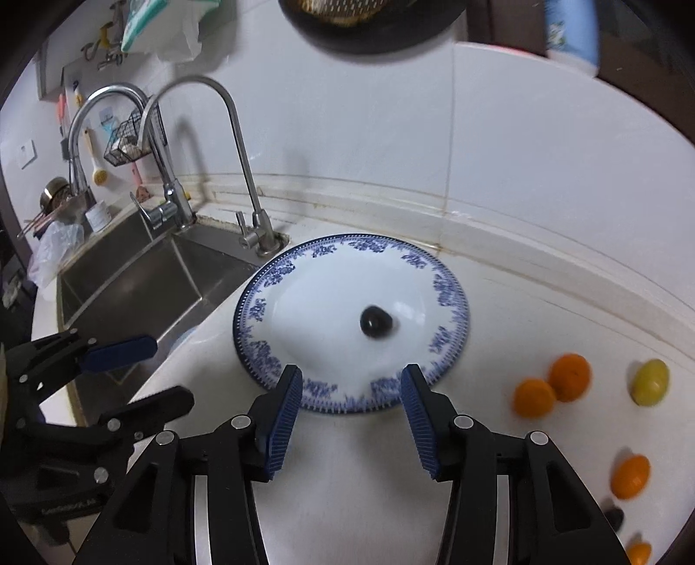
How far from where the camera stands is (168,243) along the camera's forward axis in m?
0.469

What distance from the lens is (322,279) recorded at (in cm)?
28.2

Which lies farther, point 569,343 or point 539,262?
point 539,262

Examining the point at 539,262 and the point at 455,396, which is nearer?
the point at 455,396

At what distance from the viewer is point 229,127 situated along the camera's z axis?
0.364 m

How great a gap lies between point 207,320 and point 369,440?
0.205 meters

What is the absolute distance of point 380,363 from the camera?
0.206 m

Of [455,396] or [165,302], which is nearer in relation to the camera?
[455,396]

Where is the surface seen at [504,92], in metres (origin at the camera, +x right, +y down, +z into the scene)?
(0.144, -0.194, 0.164)

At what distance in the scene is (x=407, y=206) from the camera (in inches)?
12.09

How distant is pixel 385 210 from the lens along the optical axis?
1.059 feet

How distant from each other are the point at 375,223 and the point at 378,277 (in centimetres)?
10.0

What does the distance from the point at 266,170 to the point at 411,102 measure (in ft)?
0.878

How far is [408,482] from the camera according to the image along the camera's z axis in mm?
143

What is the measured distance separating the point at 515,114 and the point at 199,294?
26.81 inches

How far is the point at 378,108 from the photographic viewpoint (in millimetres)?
243

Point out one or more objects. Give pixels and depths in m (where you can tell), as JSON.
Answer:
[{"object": "white table", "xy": [355, 478], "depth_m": 0.148}, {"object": "yellow-green round fruit", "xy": [650, 382]}, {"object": "steel sink", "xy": [130, 282], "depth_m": 0.417}]

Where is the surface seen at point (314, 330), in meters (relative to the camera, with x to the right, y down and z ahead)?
(-0.033, 0.028, 0.237)
